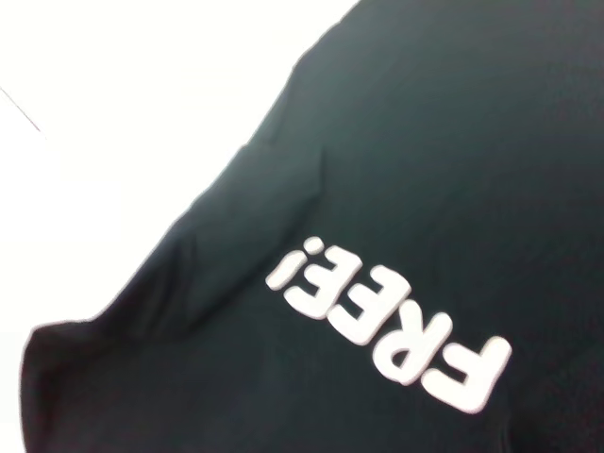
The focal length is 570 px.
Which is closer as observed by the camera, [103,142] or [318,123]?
[318,123]

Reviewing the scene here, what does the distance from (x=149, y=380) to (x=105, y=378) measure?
3.9 cm

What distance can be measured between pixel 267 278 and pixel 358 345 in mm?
96

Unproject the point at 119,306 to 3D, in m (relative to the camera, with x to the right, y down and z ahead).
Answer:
(-0.143, 0.060, 0.437)

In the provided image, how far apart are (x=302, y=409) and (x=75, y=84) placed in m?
0.59

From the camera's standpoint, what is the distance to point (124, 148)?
0.63 meters

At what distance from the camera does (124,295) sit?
0.44m

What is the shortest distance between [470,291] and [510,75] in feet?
0.68

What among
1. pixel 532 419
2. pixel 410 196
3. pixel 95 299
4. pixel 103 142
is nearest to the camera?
pixel 532 419

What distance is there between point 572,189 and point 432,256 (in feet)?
0.32

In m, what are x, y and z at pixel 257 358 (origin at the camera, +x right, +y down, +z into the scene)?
(-0.033, 0.086, 0.379)

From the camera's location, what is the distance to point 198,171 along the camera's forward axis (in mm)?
549

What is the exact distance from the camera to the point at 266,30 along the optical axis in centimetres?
67.6

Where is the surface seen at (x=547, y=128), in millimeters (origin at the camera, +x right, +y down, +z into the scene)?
(171, -71, 411)

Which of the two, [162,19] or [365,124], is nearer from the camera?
[365,124]

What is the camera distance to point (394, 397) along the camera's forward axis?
325 mm

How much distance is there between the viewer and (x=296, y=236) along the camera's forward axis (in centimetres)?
43.9

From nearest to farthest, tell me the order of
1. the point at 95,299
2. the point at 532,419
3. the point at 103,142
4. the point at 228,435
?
the point at 532,419 < the point at 228,435 < the point at 95,299 < the point at 103,142

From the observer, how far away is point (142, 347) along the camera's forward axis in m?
0.42

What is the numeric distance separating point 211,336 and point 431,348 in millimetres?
157

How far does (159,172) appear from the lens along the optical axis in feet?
1.88

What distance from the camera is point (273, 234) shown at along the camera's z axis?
0.45 m

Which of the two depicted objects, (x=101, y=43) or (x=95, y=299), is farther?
(x=101, y=43)
